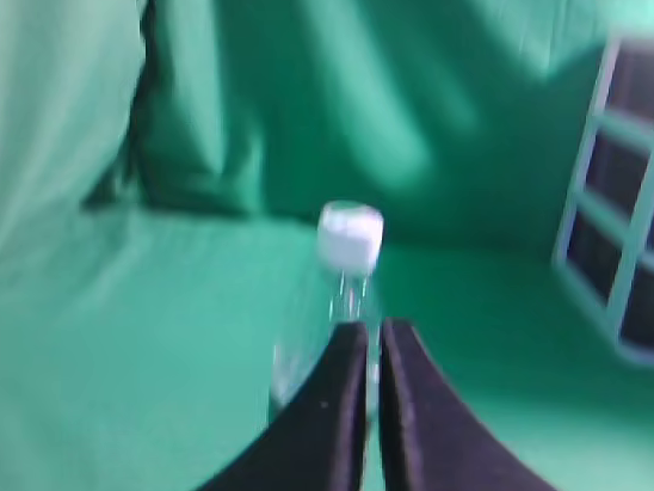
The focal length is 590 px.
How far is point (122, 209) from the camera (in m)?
0.79
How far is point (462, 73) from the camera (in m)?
0.69
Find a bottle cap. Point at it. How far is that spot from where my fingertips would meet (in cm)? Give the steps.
Where the fingertips would meet: pixel (377, 365), depth ≈ 12.0 cm
Bottle cap: pixel (349, 225), depth ≈ 27.6 cm
Ahead = object depth - fingertip depth = 27.6 - 12.0 = 15.6 cm
Right of the fingertips ≈ -1.0 cm
Down from the fingertips ≈ -2.5 cm
Total distance = sqrt(ahead^2 + right^2 + down^2) = sqrt(15.6^2 + (-1.0)^2 + (-2.5)^2) = 15.8 cm
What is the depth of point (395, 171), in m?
0.72
